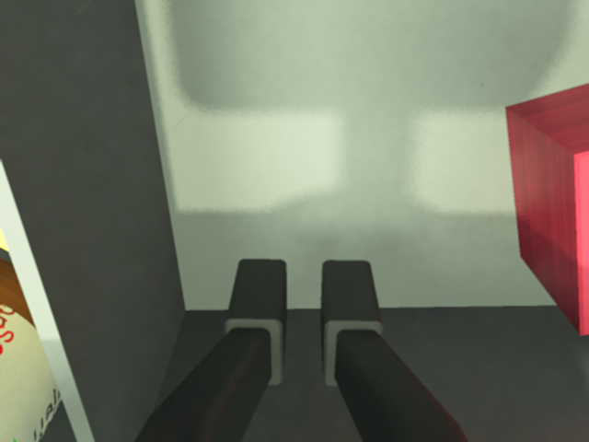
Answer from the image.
measured depth of point (502,133) (cm): 11
nearer of point (345,91) and point (225,308): point (345,91)
spatial distance point (225,308) to point (506,364) (cm): 8
point (33,104) distance from lens (cm): 6
